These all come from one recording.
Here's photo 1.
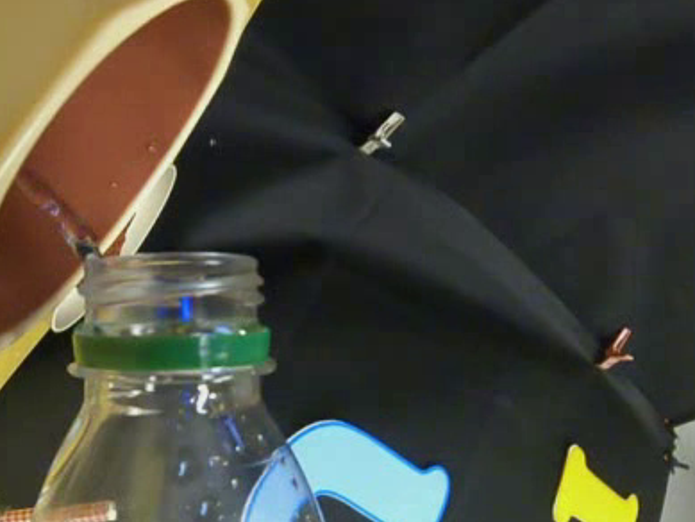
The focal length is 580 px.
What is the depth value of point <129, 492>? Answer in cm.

Its depth is about 7.9 cm.

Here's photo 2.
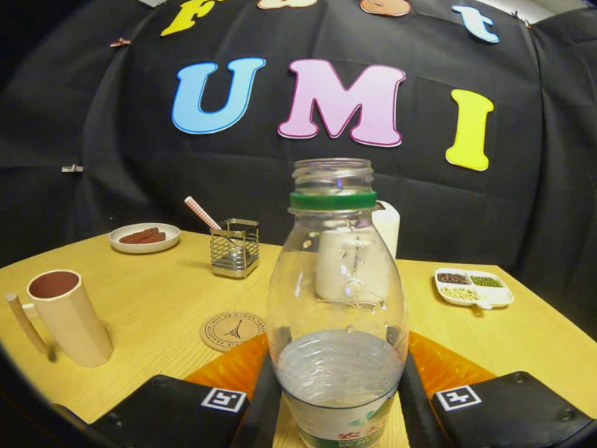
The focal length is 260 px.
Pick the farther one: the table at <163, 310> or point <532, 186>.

Point <532, 186> is farther.

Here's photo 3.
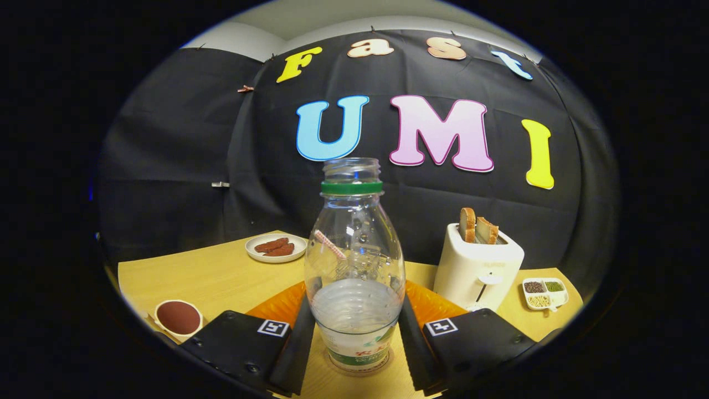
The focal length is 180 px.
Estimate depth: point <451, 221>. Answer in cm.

About 51.5 cm.

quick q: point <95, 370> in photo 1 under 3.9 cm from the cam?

No

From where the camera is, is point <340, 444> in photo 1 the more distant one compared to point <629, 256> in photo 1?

No

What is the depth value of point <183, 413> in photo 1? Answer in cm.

The depth is 8.6 cm.

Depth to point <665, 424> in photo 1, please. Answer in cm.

The camera is 138.1 cm from point <665, 424> in photo 1.

